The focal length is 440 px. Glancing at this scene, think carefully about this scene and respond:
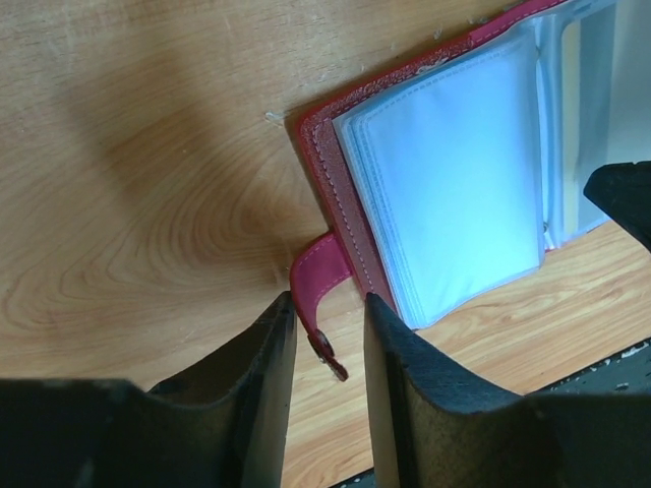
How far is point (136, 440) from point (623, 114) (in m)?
0.183

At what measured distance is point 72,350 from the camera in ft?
0.457

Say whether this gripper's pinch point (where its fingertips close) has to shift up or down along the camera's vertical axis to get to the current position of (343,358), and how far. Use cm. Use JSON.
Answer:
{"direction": "down", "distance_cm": 2.9}

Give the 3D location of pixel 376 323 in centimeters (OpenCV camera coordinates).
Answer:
(1.3, 2.0, 11.1)

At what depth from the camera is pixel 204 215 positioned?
13.1cm

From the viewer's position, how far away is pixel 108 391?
1.29 inches

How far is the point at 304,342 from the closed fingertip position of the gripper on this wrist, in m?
0.032

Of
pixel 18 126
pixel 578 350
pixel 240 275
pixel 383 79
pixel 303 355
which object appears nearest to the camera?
pixel 18 126

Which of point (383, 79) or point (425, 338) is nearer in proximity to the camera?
point (383, 79)

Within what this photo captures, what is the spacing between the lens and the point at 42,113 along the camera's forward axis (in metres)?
0.105

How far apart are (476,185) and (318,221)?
55mm

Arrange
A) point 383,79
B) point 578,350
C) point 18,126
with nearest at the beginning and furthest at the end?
1. point 18,126
2. point 383,79
3. point 578,350

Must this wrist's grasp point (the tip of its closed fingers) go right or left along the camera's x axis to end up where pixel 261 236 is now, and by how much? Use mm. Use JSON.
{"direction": "left", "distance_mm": 22}

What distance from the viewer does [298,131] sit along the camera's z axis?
0.129 metres

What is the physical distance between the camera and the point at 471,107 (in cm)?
13.3

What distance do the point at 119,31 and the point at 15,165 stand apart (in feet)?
0.137

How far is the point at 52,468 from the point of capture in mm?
29

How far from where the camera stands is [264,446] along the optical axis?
0.076 m

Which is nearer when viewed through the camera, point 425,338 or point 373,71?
point 373,71

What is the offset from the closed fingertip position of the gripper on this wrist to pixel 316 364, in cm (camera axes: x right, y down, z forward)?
(-0.5, 3.1, 3.2)

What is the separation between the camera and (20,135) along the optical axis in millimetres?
106

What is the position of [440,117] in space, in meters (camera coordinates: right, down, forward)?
(0.035, -0.038, 0.132)

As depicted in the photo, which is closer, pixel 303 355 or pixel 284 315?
pixel 284 315

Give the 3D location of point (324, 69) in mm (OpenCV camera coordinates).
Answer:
(0, -48, 122)

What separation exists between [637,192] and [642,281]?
12.7 centimetres

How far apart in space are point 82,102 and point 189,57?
0.091 feet

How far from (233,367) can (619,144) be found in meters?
0.163
